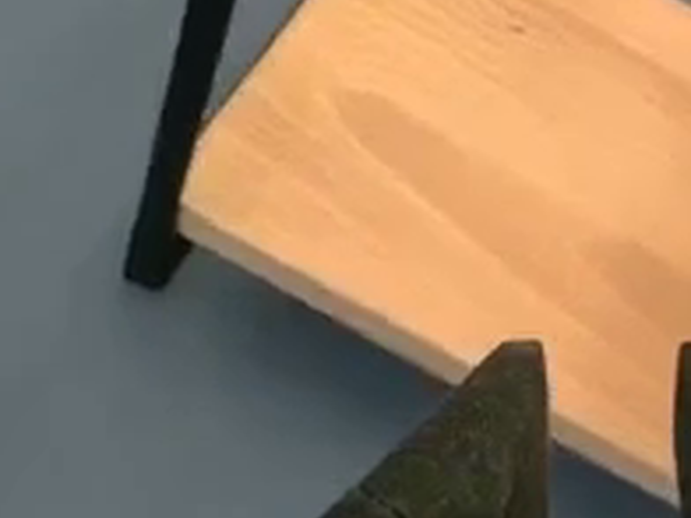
Question: Which of these is closer to the viewer: the surface at [185, 177] or the surface at [449, 93]?
Answer: surface at [185, 177]

Question: Which of these is closer to the viewer: the surface at [601, 19] or the surface at [135, 273]?
Answer: surface at [135, 273]

Question: How far would I have to move to get from the surface at [498, 325] to the surface at [297, 26] in a straight line? [m] Leave out the unit.
Answer: 0.11

Question: Give the depth of the surface at [297, 26] relative to the camera. [m] Leave out the unit.
Answer: 0.36

Question: how far away is the surface at [153, 371] from the camera in this shot
[m] Leave out the unit.
Answer: 0.33

Question: what depth is the surface at [498, 325] at
[m] Leave out the unit.
Answer: 0.32

